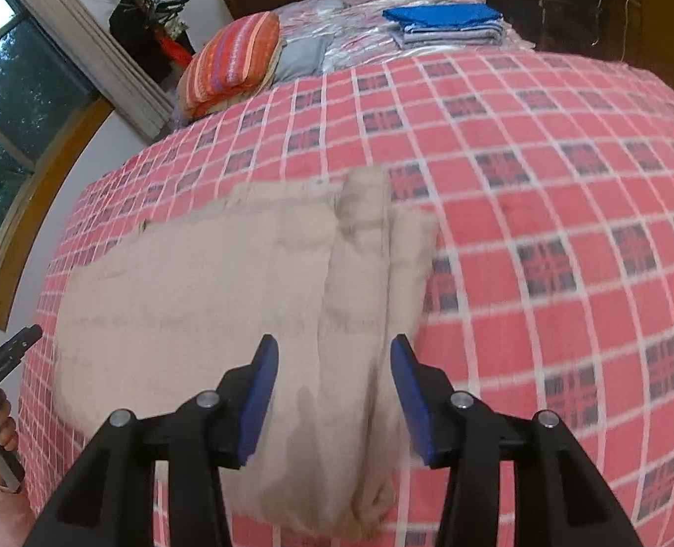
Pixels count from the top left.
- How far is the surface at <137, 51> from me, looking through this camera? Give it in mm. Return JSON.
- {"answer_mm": 1283}
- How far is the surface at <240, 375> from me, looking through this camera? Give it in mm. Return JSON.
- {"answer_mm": 90}
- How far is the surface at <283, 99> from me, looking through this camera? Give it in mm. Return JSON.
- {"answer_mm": 407}
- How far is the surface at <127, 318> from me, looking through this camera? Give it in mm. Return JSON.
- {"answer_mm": 258}
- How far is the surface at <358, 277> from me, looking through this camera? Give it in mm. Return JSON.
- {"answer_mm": 184}
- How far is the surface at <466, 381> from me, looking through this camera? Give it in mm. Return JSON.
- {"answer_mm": 178}
